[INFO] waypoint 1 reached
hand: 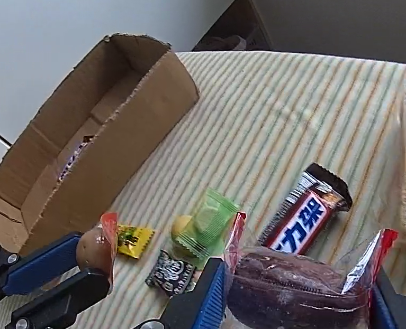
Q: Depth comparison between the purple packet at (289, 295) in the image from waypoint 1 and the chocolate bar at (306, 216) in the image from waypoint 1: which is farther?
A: The chocolate bar
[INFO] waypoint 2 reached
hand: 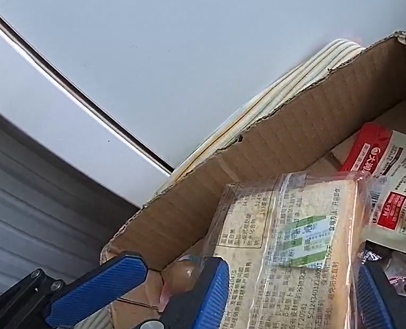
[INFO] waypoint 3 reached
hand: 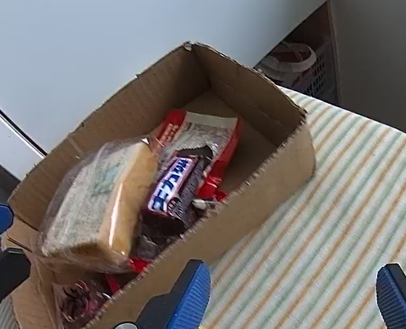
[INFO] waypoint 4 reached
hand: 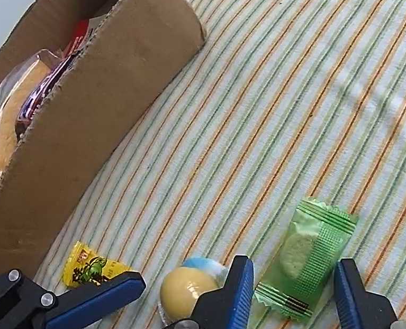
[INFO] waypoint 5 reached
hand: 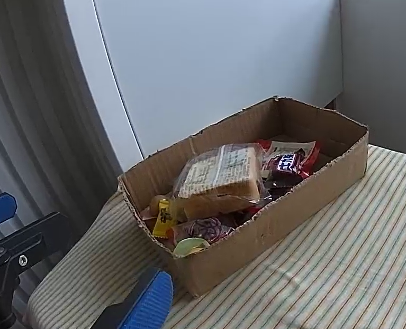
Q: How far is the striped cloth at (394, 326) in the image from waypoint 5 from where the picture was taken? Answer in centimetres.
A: 20.5 cm
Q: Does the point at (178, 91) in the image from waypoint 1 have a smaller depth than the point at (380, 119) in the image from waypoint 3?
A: Yes
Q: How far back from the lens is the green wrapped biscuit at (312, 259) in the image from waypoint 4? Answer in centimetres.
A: 11.3 cm
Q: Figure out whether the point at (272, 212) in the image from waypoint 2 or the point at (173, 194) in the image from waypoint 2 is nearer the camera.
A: The point at (272, 212) in the image from waypoint 2
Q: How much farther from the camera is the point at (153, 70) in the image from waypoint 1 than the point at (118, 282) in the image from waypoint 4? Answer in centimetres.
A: 12.5 cm
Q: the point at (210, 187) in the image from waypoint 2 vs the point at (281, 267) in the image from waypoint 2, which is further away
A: The point at (210, 187) in the image from waypoint 2
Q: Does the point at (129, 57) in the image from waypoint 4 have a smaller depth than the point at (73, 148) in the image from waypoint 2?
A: Yes
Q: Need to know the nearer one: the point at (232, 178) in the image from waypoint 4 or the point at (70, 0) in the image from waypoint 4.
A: The point at (232, 178) in the image from waypoint 4
